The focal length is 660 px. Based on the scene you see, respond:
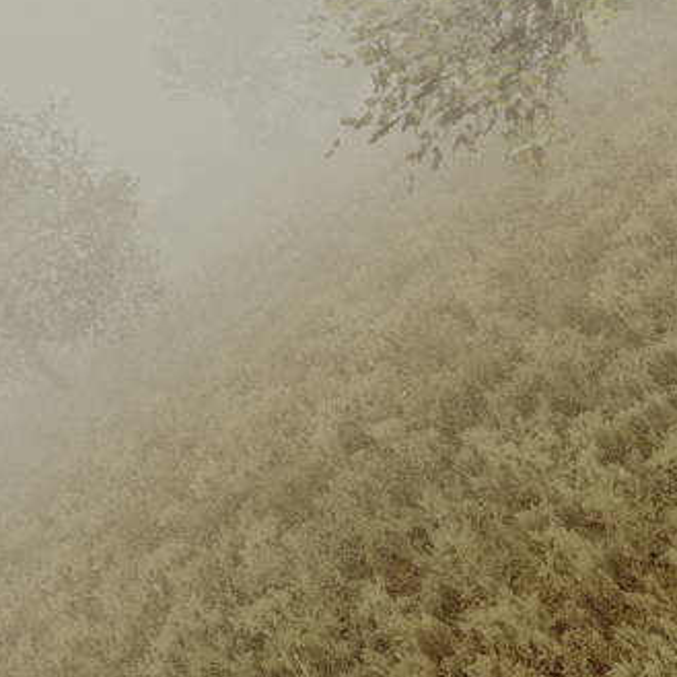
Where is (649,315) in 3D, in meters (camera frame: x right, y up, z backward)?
(2.52, 0.20, -5.84)

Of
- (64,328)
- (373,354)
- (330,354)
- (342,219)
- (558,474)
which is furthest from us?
(64,328)

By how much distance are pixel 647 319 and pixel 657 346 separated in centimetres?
36

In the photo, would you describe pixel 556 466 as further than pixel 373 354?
No

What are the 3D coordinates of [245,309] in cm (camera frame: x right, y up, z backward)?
(-199, 61, -1358)

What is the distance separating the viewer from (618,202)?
777 centimetres

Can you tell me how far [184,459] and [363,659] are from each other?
5.26 meters

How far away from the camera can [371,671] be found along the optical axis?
14.5 feet

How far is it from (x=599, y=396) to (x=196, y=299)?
1200 centimetres

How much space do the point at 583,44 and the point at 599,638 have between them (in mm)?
6949

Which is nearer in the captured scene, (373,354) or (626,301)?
(626,301)

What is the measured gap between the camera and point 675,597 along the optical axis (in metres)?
3.96

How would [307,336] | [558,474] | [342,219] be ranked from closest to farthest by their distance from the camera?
[558,474], [307,336], [342,219]

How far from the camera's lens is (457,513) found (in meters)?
5.14

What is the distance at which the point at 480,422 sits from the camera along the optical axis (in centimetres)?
633

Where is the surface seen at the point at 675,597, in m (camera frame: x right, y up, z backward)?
(1.82, -1.42, -3.96)

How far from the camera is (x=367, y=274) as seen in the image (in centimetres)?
1068

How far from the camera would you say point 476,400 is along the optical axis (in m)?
6.67

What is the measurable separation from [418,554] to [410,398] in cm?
174

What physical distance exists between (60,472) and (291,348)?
16.8 feet

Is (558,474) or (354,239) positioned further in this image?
(354,239)

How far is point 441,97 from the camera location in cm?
566

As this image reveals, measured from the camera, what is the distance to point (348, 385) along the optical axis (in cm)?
709
